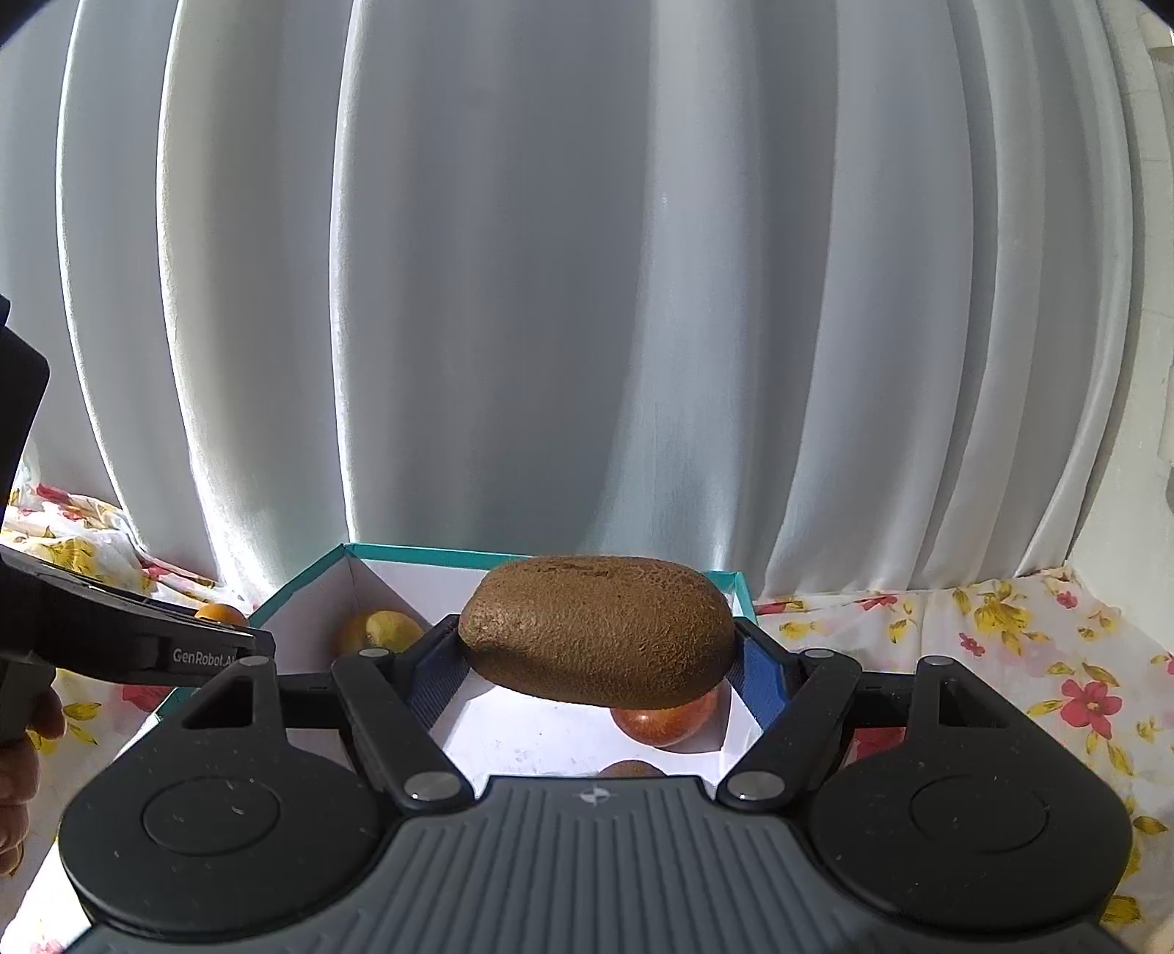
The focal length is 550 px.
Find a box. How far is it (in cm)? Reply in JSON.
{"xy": [491, 730], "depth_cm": 34.0}
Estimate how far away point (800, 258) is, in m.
0.34
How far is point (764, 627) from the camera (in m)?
0.43
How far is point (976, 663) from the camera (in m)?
0.35
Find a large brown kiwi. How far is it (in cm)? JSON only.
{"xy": [593, 630], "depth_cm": 11.6}
